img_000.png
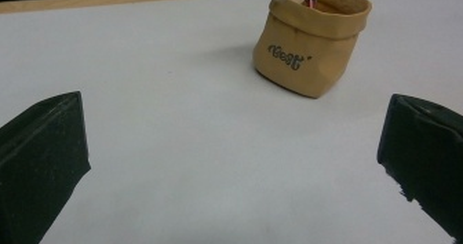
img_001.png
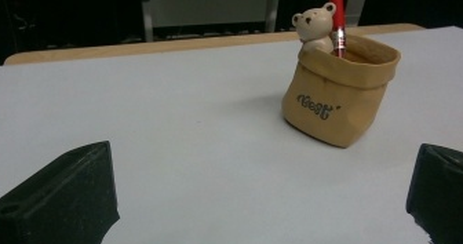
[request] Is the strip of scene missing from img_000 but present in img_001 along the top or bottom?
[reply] top
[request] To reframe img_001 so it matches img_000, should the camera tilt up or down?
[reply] down
